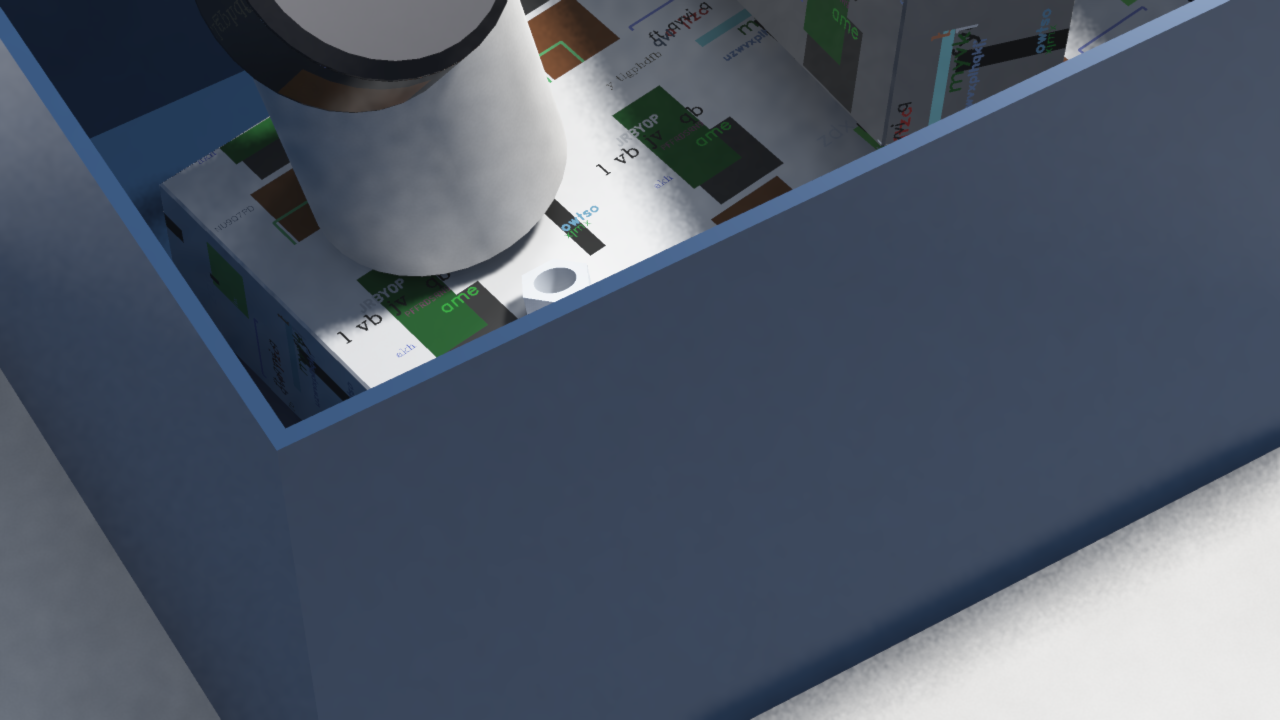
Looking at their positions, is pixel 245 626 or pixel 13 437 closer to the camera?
pixel 245 626

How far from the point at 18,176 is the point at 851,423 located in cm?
23.2

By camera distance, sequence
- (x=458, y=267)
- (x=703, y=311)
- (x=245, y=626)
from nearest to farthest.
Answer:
(x=703, y=311) → (x=245, y=626) → (x=458, y=267)

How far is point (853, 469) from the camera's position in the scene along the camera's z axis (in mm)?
1094

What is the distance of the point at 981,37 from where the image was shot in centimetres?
115.0

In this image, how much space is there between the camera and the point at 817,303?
1027 mm

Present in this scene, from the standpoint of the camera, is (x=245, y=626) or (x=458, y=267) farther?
(x=458, y=267)

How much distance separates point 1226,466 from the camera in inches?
47.51

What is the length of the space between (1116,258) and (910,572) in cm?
11.8

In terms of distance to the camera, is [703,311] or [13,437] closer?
[703,311]

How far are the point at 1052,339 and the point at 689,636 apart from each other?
5.03 inches

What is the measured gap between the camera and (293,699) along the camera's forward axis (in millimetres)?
1058

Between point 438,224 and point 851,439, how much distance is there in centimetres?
15.2

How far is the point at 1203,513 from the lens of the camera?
120.2cm

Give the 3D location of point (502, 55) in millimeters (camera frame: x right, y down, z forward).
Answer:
(-38, -85, 1134)

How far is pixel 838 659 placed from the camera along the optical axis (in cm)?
116.4

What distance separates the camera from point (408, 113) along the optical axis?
1122 millimetres

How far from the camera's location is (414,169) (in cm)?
114.2

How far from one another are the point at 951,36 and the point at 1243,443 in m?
0.158

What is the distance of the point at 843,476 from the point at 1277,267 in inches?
5.66

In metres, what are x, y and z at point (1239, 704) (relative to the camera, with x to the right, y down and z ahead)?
(0.171, 0.098, 1.160)

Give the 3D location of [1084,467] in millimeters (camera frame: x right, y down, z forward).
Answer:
(127, 31, 1161)

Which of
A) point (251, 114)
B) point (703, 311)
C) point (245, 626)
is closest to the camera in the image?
point (703, 311)
